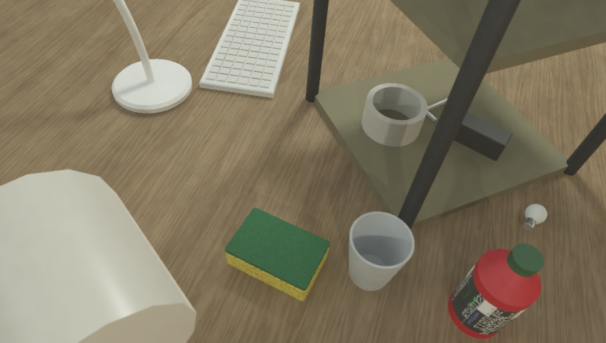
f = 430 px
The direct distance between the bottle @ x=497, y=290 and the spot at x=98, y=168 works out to 54.4 centimetres.
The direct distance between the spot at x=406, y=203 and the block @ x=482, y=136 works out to 21.0 centimetres.
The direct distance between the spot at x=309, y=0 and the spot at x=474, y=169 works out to 54.6 centimetres.
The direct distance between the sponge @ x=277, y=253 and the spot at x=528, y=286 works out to 27.0 centimetres.
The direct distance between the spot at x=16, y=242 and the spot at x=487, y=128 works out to 61.4 centimetres.
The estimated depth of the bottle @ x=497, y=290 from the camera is 43.1 centimetres.
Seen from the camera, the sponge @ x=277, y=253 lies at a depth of 51.7 centimetres.
